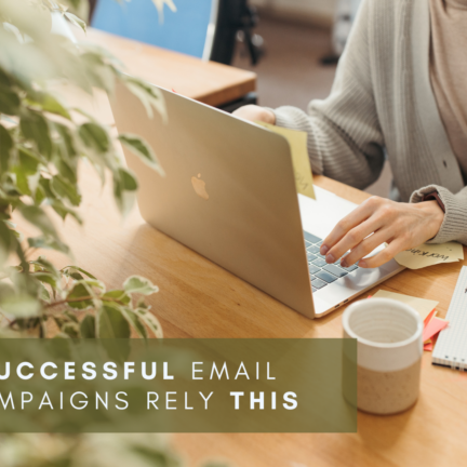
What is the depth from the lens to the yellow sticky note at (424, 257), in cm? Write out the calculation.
Edge pixels: (395, 260), (462, 247)
Physical size across the line of sight ≈ 10.0 cm
Size in pixels = √((462 - 395)² + (260 - 247)²) = 68 px
Focal length ≈ 600 px
Distance from the camera = focal length · physical size / size in pixels = 600 · 10.0 / 68 = 88.2 cm
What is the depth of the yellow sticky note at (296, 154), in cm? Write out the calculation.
Edge pixels: (270, 124), (315, 199)
Physical size across the line of sight ≈ 12.0 cm
Size in pixels = √((315 - 270)² + (199 - 124)²) = 87 px
Distance from the camera = focal length · physical size / size in pixels = 600 · 12.0 / 87 = 82.8 cm
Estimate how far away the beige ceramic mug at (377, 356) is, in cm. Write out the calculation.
Edge pixels: (382, 298), (382, 414)
Physical size across the line of sight ≈ 11.7 cm
Size in pixels = 414 - 298 = 116 px
Distance from the camera = focal length · physical size / size in pixels = 600 · 11.7 / 116 = 60.5 cm
